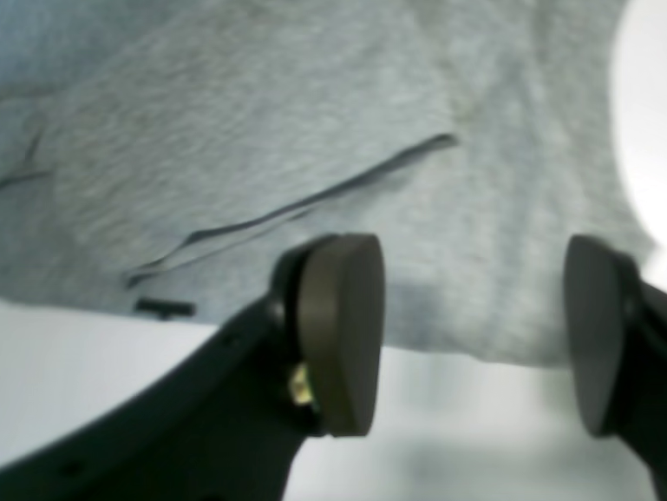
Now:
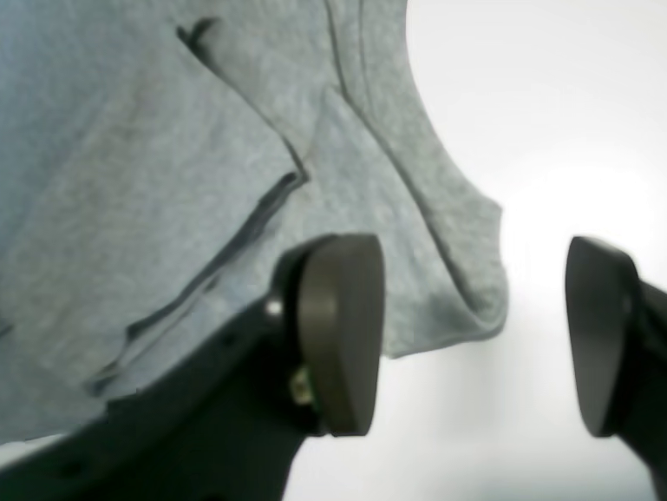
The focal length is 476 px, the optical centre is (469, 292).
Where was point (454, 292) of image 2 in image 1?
hidden
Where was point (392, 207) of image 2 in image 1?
[555, 216]
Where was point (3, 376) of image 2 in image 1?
[17, 227]
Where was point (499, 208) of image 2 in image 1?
[665, 256]
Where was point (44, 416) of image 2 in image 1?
[57, 289]
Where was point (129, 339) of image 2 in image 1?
[187, 242]
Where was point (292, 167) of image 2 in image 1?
[450, 127]
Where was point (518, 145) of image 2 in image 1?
out of view
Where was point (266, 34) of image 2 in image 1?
out of view
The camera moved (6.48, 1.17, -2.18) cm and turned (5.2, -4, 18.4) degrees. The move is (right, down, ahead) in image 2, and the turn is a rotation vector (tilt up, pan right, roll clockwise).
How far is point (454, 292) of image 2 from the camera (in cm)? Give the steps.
Match in image 1: hidden, so can't triangulate
Depth by eye: about 19.0 cm
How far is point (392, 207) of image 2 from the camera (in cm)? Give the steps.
Match in image 1: (555, 216)
Lens distortion: small
Corrected for the turn = (555, 216) rotated by (-5.2, 4, -18.4) degrees = (566, 230)
Parallax in x = 566 - 392 = 174 px
Pixels from centre = 566 - 469 = 97 px
Depth = (focal length * move right - pixels from centre * move ahead) / parallax = (476 * 6.48 - 97 * (-2.18)) / 174 = (3084.48 - (-211.46)) / 174 = 3295.94 / 174 = 18.9 cm
